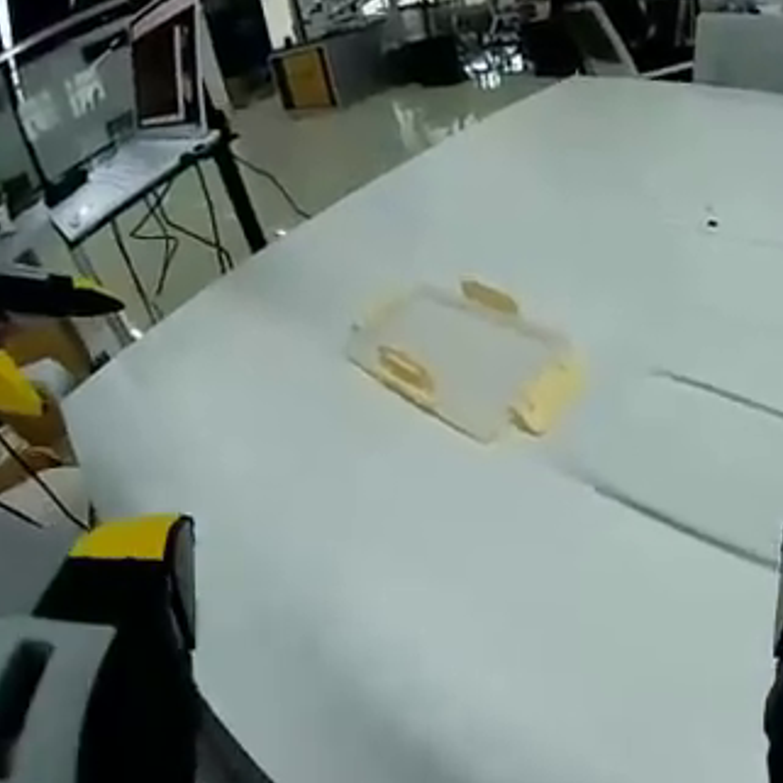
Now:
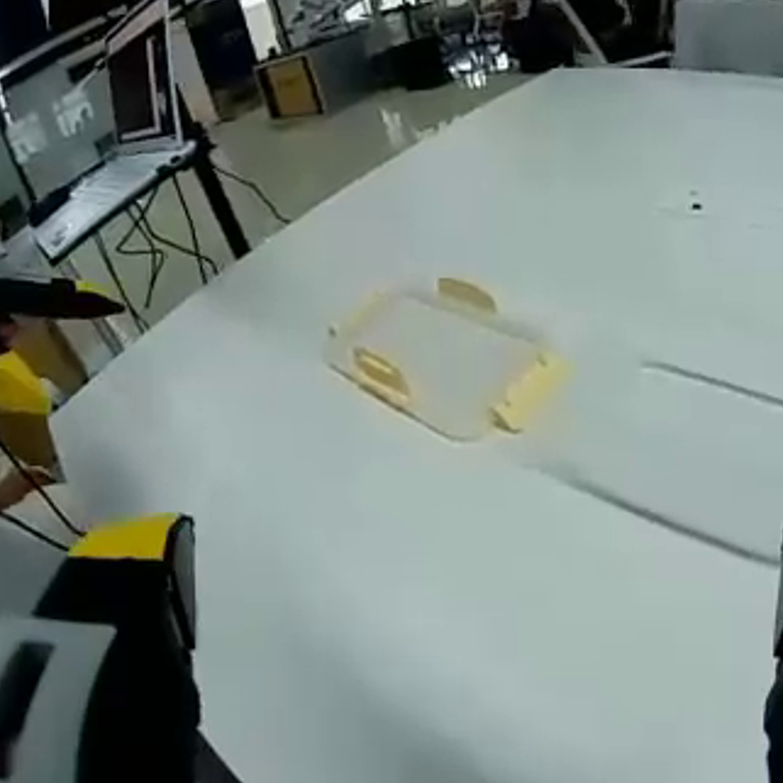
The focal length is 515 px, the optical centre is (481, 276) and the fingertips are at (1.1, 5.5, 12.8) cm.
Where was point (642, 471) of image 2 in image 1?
[656, 476]
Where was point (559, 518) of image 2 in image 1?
[576, 518]
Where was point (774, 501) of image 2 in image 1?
[779, 510]
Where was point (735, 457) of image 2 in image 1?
[744, 466]
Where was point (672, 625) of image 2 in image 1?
[681, 623]
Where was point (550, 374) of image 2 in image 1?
[569, 380]
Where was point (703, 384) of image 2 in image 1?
[715, 395]
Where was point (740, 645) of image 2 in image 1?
[743, 647]
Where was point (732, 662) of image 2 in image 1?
[737, 659]
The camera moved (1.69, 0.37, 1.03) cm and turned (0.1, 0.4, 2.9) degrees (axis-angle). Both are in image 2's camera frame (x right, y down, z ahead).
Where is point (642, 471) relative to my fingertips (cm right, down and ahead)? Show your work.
Same point in image 1: (656, 476)
Lens distortion: too large to triangulate
Estimated depth ≈ 27.1 cm
Right of the camera ≈ 9.3 cm
Down from the camera ≈ 11.3 cm
Offset = (right, down, depth) − fingertips = (9.3, 11.3, 27.1) − (1.1, 5.5, 12.8) = (8.2, 5.8, 14.3) cm
If I closed now, would that point be between the fingertips? no
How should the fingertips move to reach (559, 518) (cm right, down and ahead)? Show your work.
Same point in image 1: (576, 518)
Lens distortion: too large to triangulate
Estimated depth ≈ 25.9 cm
Right of the camera ≈ 4.3 cm
Down from the camera ≈ 13.3 cm
Offset = (right, down, depth) − fingertips = (4.3, 13.3, 25.9) − (1.1, 5.5, 12.8) = (3.2, 7.8, 13.1) cm
If I closed now, would that point be between the fingertips? no
